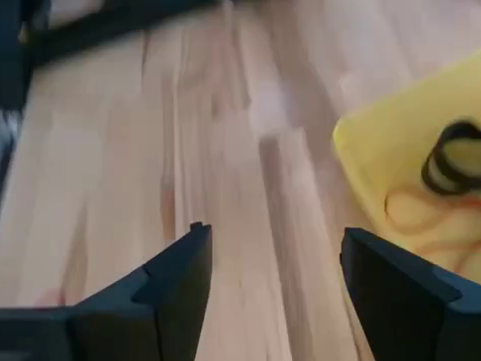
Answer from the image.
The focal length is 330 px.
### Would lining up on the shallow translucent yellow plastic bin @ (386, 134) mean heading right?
yes

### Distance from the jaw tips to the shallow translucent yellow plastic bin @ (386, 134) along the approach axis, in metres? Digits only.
0.140

